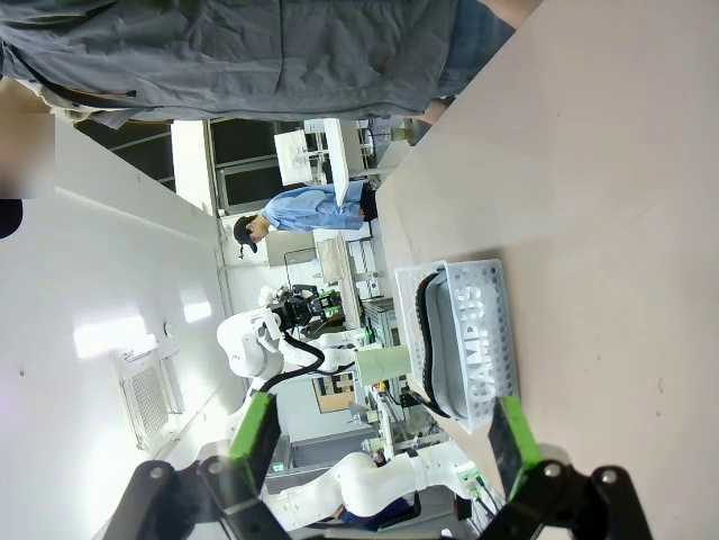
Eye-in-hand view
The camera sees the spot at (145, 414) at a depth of 2.5 metres.
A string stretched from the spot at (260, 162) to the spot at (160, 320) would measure 2.7 metres.
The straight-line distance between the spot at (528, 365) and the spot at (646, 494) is 0.2 metres.
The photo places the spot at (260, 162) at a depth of 5.0 metres.
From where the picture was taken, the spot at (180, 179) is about 4.4 metres away.
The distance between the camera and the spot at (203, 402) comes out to 3.6 metres.
